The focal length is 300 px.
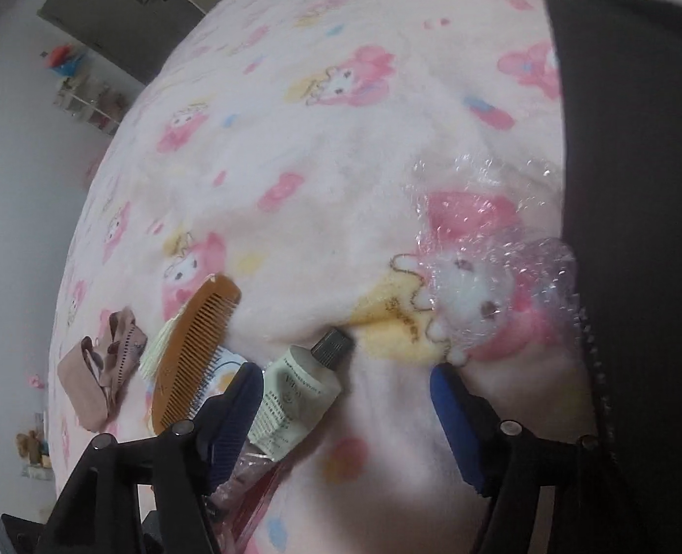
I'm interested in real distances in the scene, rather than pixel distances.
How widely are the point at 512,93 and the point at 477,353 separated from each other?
0.15 meters

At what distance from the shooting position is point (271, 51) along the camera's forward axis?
292mm

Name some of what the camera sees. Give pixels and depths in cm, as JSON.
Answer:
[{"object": "pale green tube", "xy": [295, 394], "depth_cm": 12.1}]

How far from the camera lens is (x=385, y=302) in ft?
0.42

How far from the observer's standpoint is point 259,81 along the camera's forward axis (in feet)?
0.87

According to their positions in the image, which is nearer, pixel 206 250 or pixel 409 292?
pixel 409 292

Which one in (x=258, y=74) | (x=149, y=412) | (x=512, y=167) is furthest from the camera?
(x=258, y=74)

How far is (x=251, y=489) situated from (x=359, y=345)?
99mm

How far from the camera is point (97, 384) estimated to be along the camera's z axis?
0.21 metres

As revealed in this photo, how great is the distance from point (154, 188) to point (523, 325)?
1.156ft

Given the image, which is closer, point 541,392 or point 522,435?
point 522,435

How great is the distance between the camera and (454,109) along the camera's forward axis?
14.2 centimetres

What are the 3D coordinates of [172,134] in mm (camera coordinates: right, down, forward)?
(-204, -174, 298)

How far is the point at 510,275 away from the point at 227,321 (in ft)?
0.50

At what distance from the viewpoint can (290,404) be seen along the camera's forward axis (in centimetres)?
12.0

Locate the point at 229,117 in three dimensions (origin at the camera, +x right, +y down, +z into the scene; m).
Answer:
(-0.112, -0.160, 0.258)

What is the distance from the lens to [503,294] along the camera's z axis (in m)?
0.10

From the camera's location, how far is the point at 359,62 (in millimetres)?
201
